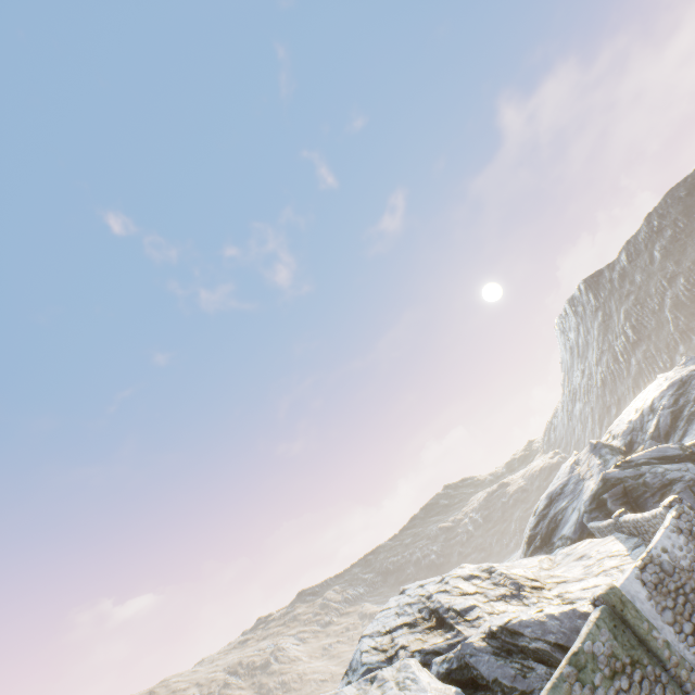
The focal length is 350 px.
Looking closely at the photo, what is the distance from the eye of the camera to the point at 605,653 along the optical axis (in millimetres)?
8773

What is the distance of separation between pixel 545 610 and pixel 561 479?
73.7 feet

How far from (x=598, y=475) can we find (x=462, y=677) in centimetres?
2050

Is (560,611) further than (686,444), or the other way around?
(686,444)

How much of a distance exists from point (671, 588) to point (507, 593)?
25.9 feet

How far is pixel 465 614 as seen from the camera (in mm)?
15609

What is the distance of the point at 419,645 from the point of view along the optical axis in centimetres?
1482

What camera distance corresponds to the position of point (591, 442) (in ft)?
98.4

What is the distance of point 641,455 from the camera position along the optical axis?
74.1 feet

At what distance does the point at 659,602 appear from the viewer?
10.0 m

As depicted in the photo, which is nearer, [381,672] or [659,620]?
[659,620]

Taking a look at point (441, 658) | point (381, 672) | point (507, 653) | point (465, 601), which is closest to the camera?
point (507, 653)

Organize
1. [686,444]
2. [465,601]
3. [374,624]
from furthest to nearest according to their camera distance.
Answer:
[686,444] → [374,624] → [465,601]

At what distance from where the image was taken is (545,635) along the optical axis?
10.9m

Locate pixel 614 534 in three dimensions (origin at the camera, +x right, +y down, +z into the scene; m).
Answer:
(14.66, 10.30, 19.11)

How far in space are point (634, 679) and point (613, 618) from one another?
1.21 metres

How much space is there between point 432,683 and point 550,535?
932 inches

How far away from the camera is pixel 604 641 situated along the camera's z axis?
8961 mm

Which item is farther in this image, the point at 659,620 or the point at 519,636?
the point at 519,636

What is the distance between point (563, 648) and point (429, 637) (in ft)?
21.9

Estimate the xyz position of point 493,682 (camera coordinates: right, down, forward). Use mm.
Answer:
(4371, 10025, 10398)

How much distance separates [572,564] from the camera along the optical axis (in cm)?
1888

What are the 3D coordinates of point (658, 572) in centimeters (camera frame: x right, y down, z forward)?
(955, 691, 1066)
